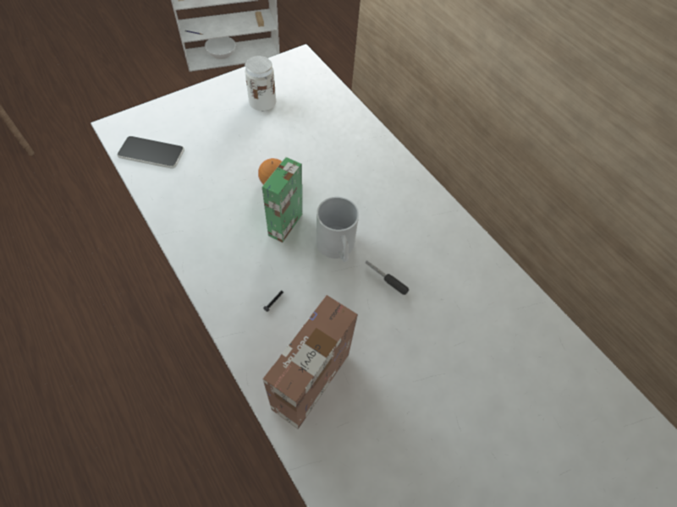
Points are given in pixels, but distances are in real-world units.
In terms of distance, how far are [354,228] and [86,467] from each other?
1.314m

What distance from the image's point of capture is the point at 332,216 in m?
1.059

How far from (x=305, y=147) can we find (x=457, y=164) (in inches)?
18.96

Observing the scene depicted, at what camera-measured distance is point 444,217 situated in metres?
1.127

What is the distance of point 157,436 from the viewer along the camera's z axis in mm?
1649

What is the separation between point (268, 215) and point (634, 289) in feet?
2.765

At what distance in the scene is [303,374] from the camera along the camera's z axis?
0.710 m

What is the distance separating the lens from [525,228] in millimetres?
1294

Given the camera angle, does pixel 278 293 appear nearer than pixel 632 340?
Yes

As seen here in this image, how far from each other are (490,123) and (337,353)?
76.9 centimetres

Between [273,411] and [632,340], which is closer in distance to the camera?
[273,411]

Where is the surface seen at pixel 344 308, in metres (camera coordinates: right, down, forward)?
(0.009, 0.090, 0.769)

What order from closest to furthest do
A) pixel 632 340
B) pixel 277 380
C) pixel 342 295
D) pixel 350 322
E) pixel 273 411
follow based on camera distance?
pixel 277 380, pixel 350 322, pixel 273 411, pixel 342 295, pixel 632 340

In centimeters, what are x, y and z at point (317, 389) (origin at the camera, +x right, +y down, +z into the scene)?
(-3.6, 23.5, 81.6)

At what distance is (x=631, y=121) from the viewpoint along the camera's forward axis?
0.906m

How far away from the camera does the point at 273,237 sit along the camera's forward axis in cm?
106.6

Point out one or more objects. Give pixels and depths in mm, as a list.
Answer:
- mug (336, 219): 1069 mm
- phone (151, 152): 1168 mm
- jar (260, 83): 1191 mm
- screwdriver (391, 280): 1011 mm

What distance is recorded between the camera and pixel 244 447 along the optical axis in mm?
1647
